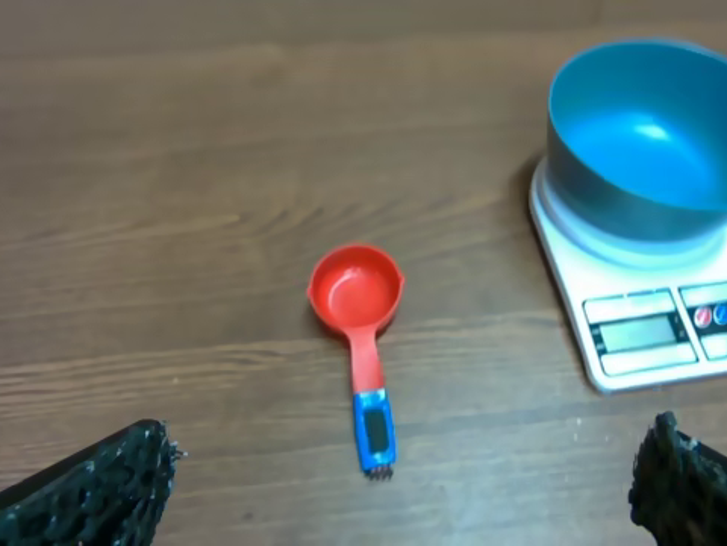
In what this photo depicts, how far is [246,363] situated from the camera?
35.1 cm

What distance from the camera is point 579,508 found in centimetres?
28.1

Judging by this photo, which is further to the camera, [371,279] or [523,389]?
[371,279]

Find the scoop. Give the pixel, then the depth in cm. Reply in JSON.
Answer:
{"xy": [358, 291], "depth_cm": 36.6}

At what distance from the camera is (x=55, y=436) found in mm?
334

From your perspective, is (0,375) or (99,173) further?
(99,173)

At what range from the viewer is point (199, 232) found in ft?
1.37

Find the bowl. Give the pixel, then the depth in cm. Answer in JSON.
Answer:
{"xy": [677, 123], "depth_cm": 37.3}

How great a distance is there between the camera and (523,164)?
435 mm

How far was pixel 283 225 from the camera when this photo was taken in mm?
415

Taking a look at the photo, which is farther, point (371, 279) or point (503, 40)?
point (503, 40)

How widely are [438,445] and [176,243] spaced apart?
26.0cm

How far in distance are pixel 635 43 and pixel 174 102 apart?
16.72 inches

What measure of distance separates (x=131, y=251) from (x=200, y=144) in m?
0.12

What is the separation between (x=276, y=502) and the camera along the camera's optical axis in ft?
0.98

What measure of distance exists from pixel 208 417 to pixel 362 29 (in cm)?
44.0

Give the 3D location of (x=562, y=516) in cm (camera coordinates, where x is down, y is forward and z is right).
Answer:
(14.4, 28.0, 11.8)

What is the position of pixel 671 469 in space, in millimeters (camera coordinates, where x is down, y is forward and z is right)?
(34, 79, 53)

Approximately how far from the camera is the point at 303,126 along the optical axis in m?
0.48
